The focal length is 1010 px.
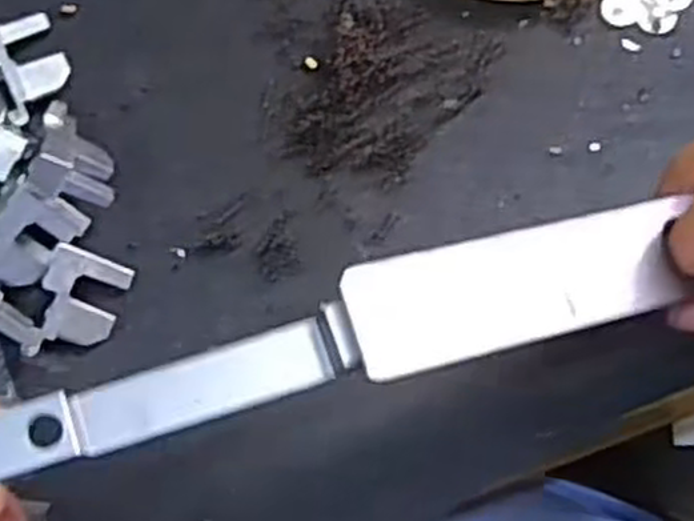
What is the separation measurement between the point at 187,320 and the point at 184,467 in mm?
46

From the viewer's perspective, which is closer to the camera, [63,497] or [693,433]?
[63,497]

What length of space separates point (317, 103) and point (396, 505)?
128 millimetres

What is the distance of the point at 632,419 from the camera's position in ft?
1.05

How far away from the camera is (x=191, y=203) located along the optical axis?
0.32 meters

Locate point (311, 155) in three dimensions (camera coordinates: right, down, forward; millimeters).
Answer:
(-12, -34, 322)

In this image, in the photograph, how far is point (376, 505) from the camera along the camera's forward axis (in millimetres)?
312

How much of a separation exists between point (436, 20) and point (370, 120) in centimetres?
3.9

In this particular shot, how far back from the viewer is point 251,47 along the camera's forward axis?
0.33 metres

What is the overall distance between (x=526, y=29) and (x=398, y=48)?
0.136ft

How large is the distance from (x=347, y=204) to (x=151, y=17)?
9.2cm

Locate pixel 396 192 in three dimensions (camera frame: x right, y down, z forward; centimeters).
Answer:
(1.5, -2.2, 32.1)

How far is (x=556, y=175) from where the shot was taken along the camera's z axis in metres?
0.32

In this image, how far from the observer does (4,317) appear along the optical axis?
297 millimetres

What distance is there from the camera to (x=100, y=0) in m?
0.33

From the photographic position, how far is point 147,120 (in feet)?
1.08

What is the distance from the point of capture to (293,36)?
1.073 feet

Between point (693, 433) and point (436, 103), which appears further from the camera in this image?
point (693, 433)

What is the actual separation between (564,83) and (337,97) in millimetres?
71

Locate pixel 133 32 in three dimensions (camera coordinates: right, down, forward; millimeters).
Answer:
(-71, -76, 331)
